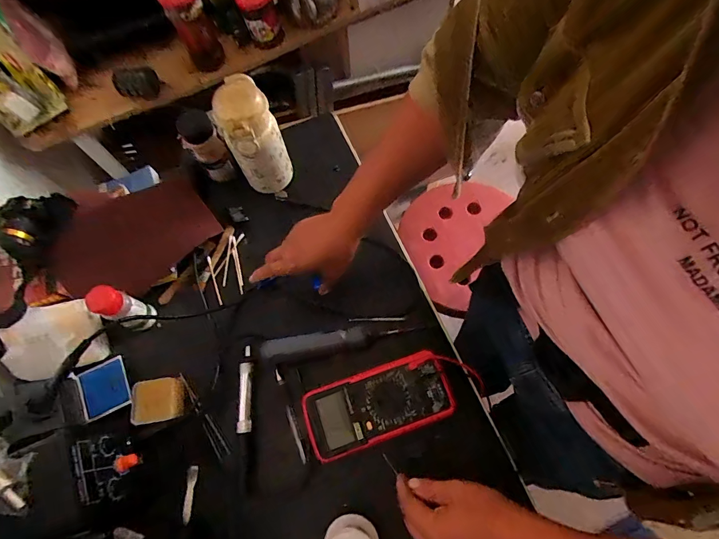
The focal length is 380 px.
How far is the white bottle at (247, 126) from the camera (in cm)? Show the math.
Edges: (225, 77), (278, 194)
Real span parallel to the image plane ≈ 18.8 cm
Span in the image = √((278 − 225)² + (194 − 77)²) = 128 px
Distance from the camera = focal length × real span ÷ span in the image = 380 × 18.8 ÷ 128 = 55.8 cm
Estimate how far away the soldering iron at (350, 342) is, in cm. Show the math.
Edges: (258, 354), (423, 327)
Real span parallel to the image plane ≈ 23.3 cm
Span in the image = √((423 − 258)² + (354 − 327)²) = 167 px
Distance from the camera = focal length × real span ÷ span in the image = 380 × 23.3 ÷ 167 = 53.0 cm
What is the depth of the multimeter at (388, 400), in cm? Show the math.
Edges: (303, 415), (456, 360)
Real span parallel to the image plane ≈ 21.2 cm
Span in the image = √((456 − 303)² + (415 − 360)²) = 163 px
Distance from the camera = focal length × real span ÷ span in the image = 380 × 21.2 ÷ 163 = 49.4 cm
